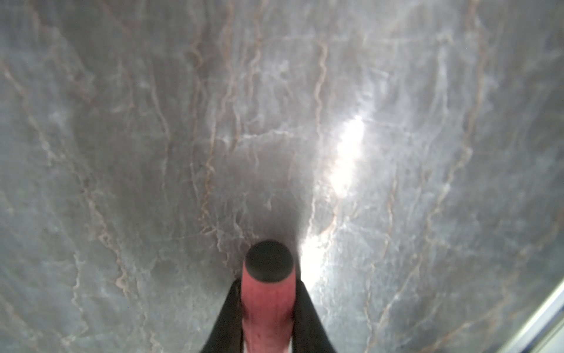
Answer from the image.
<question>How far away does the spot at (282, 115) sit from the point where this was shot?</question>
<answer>2.8 in</answer>
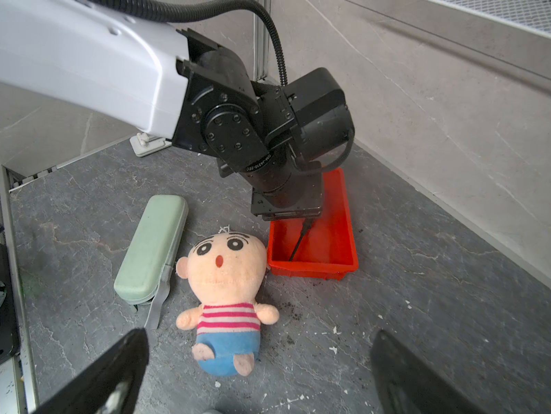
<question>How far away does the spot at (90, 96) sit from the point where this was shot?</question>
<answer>5.1 in</answer>
